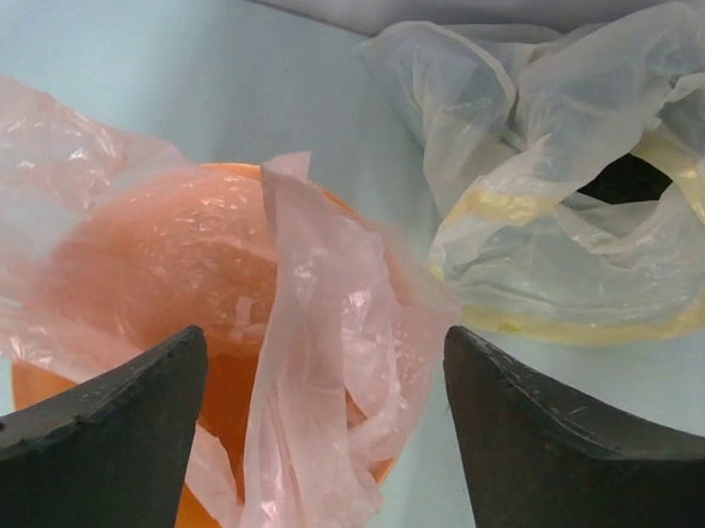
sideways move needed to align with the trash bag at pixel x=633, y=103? 27.7 cm to the right or so.
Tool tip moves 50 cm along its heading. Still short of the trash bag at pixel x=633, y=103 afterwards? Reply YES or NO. NO.
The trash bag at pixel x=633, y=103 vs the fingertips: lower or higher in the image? The trash bag at pixel x=633, y=103 is higher in the image.
